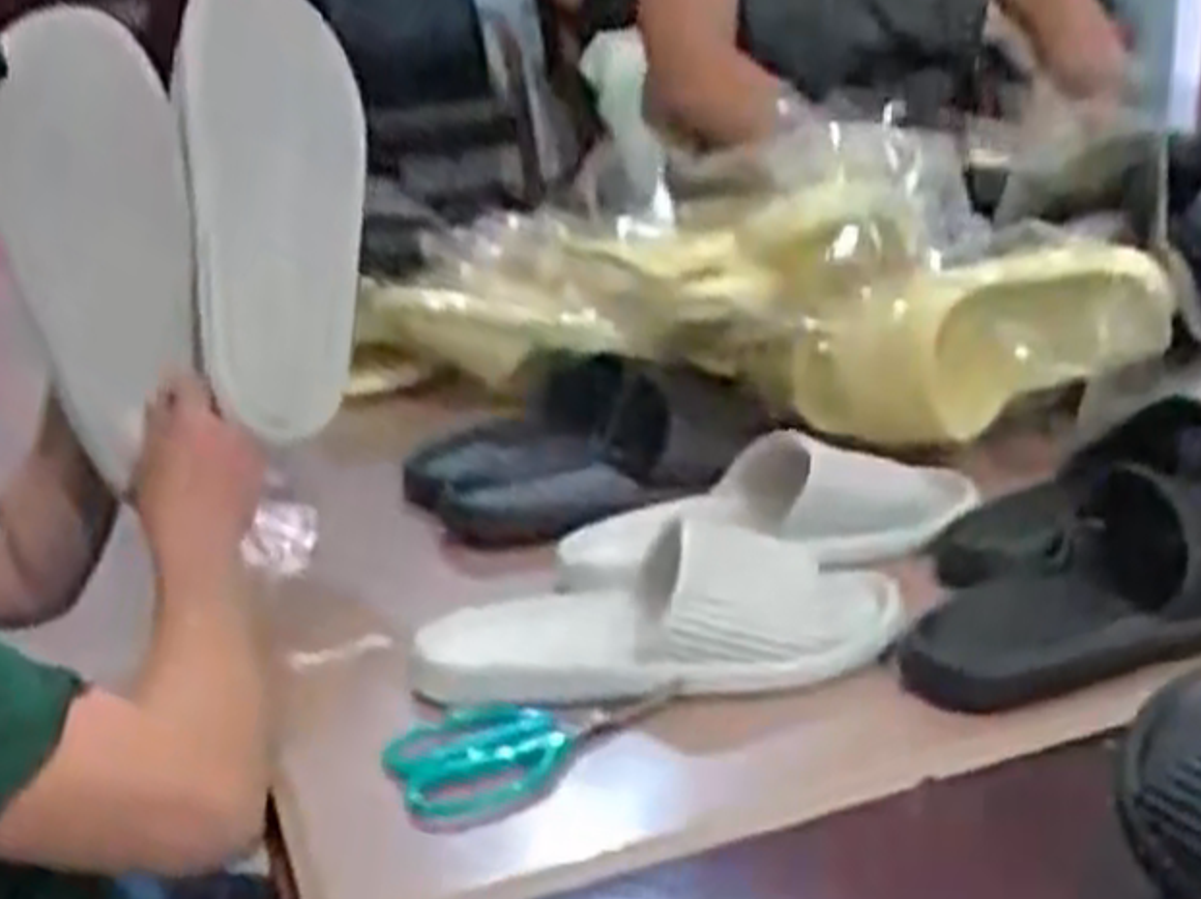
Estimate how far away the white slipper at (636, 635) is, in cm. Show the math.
Edges: (414, 635), (904, 607)
Physical size across the view ≈ 26.4 cm
Size in pixels = √((904 − 414)² + (635 − 607)²) = 491 px
Focal length ≈ 1520 px
Distance from the camera = focal length × physical size ÷ size in pixels = 1520 × 26.4 ÷ 491 = 81.7 cm
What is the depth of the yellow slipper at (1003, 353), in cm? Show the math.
Edges: (785, 382), (1176, 308)
Physical size across the view ≈ 26.6 cm
Size in pixels = √((1176 − 785)² + (382 − 308)²) = 398 px
Distance from the camera = focal length × physical size ÷ size in pixels = 1520 × 26.6 ÷ 398 = 101.6 cm
